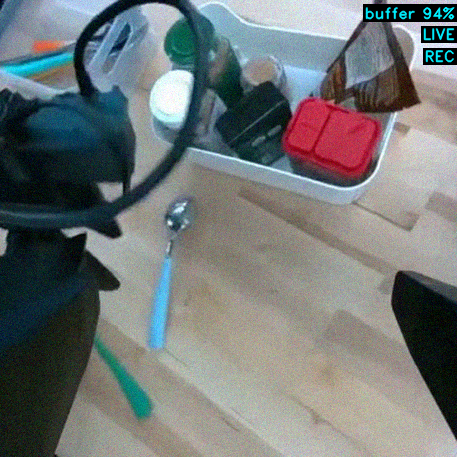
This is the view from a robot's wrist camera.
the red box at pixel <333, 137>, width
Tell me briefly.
Somewhere near 0.067 meters.

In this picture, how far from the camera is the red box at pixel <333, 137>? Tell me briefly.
Estimated at 0.303 meters.

